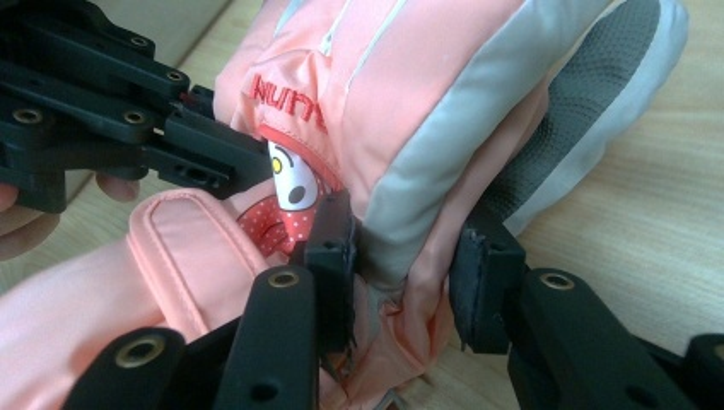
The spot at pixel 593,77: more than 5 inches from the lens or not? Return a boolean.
false
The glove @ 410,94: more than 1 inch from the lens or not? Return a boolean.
true
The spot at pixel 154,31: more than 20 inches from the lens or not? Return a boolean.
false
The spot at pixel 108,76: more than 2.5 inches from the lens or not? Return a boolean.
true
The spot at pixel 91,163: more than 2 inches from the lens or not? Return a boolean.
true
